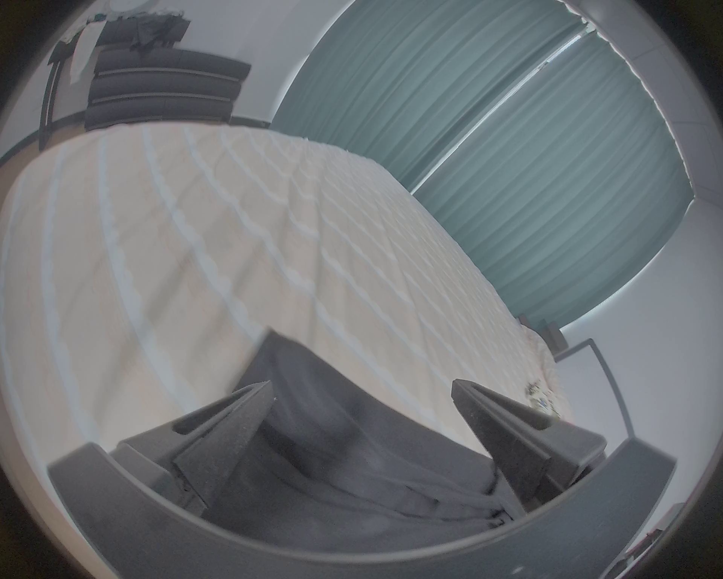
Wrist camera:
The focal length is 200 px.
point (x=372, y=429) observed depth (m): 0.16
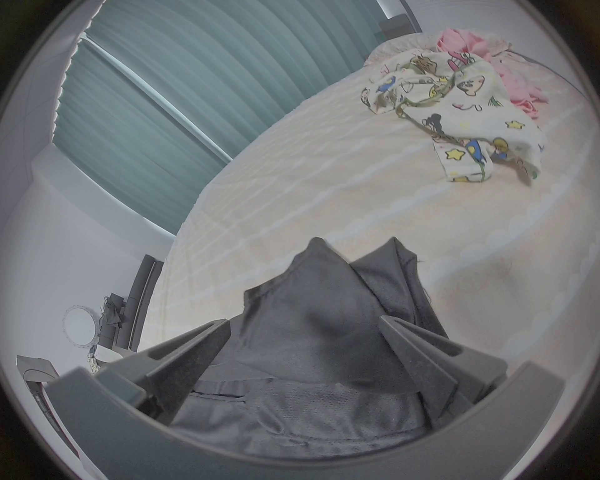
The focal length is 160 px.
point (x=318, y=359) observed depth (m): 0.11
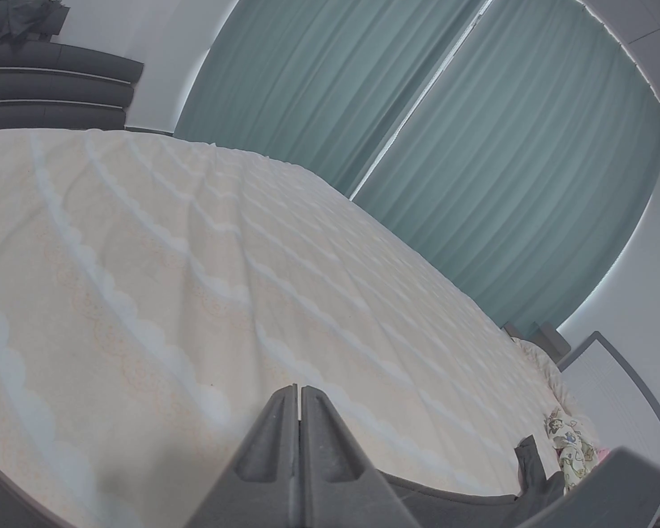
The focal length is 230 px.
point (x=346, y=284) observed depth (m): 0.33
